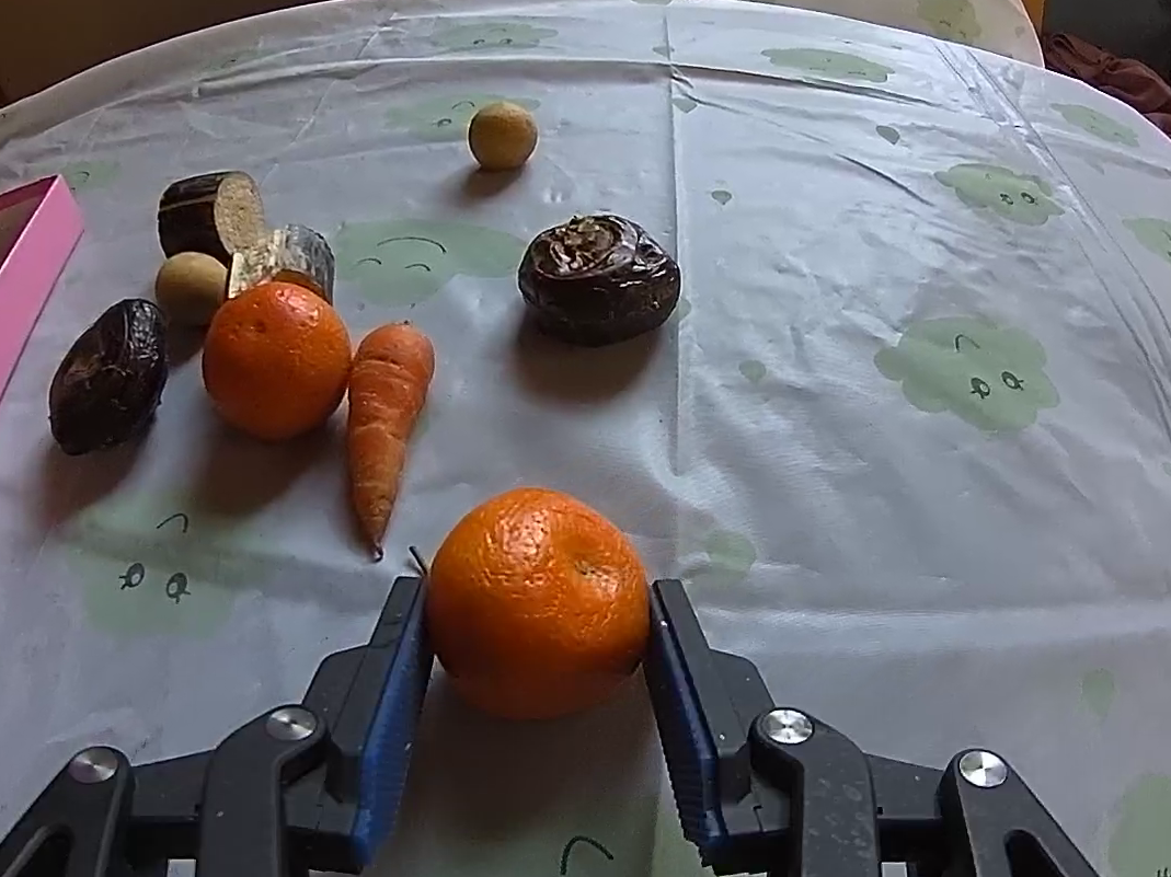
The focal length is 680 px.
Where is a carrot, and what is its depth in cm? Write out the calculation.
Pixel: (382, 412)
Edge pixels: (346, 426), (409, 444)
Span in the image = √((409 − 346)² + (444 − 426)²) = 66 px
Physical span ≈ 1.6 cm
Depth = focal length × physical span / span in the image = 680 × 1.6 / 66 = 16.5 cm
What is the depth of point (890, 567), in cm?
13.4
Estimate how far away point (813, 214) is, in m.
0.21
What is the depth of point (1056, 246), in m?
0.20
